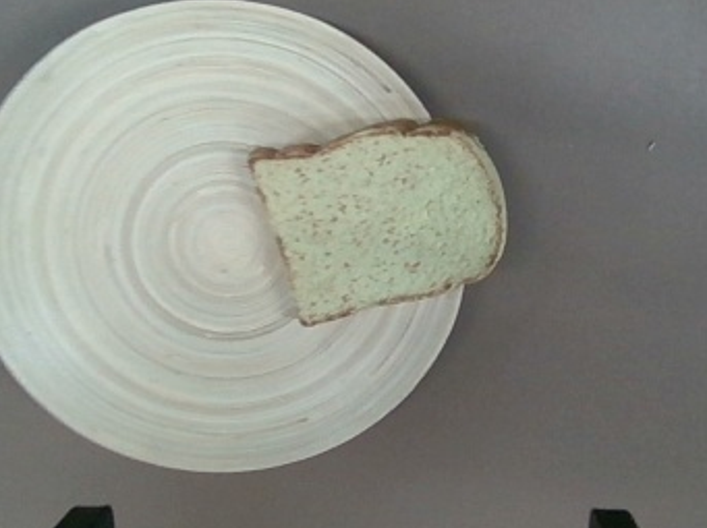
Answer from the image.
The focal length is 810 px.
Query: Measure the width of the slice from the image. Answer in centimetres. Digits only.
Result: 14.2
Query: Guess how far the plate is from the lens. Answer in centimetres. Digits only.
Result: 51.1
